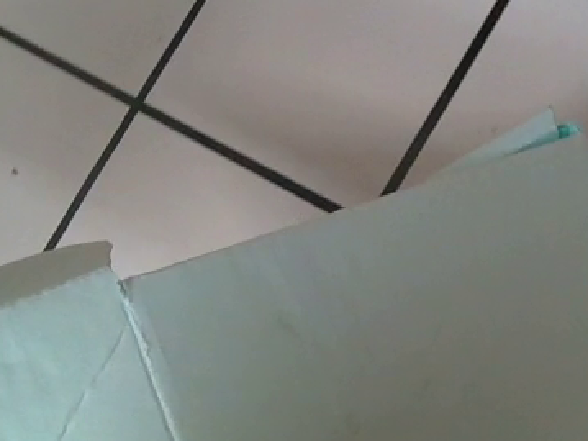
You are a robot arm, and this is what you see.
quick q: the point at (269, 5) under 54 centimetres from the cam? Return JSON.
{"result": true}
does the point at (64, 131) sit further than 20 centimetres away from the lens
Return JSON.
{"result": true}
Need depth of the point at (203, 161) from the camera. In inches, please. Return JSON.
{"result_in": 8.8}
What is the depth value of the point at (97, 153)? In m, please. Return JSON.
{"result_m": 0.241}
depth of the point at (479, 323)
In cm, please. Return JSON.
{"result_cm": 11.4}
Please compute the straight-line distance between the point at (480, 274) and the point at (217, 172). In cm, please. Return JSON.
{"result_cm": 12.1}
